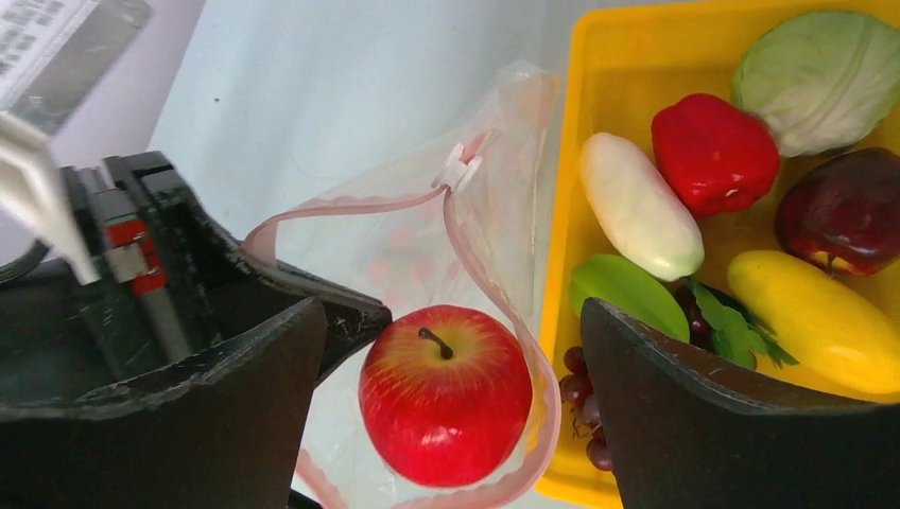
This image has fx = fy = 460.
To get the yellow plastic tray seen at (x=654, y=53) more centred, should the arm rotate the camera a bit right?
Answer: Yes.
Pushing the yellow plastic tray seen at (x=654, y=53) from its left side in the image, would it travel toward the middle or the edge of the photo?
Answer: The edge.
